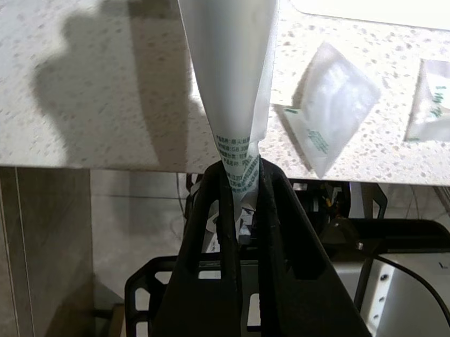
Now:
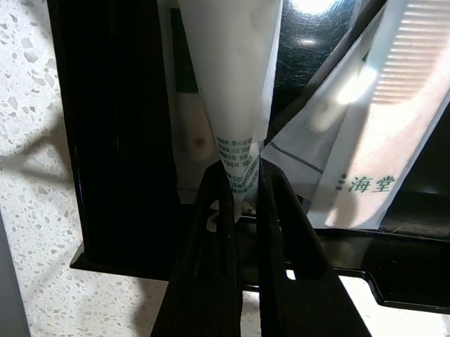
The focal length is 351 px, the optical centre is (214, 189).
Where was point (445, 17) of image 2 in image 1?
out of view
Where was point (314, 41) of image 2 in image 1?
out of view
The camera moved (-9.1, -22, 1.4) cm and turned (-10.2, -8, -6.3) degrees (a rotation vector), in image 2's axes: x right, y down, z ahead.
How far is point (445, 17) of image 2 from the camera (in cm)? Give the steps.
Match in image 1: out of view, so can't triangulate
Depth by eye ≈ 10.6 cm
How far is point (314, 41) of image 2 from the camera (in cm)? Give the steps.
Match in image 1: out of view, so can't triangulate
Depth by eye ≈ 13.0 cm
